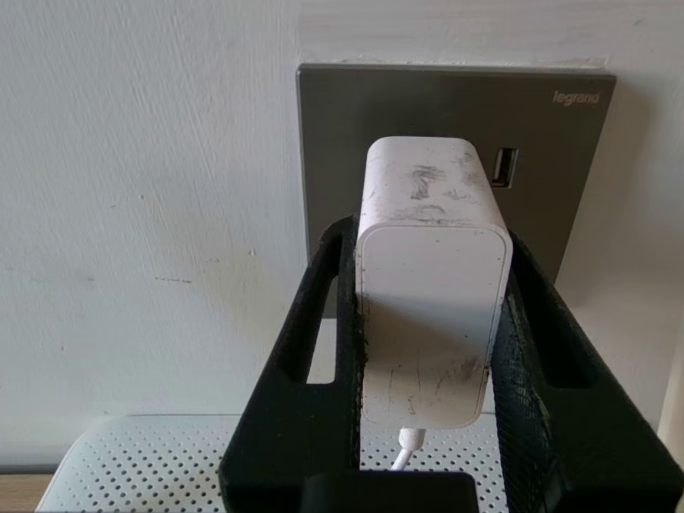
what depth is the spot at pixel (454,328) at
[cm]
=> 10.7cm
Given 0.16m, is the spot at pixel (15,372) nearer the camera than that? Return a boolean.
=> False
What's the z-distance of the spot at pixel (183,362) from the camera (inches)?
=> 8.5in
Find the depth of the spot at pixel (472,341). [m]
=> 0.108m
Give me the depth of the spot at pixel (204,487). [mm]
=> 213mm
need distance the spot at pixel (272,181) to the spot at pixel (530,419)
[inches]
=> 4.5in
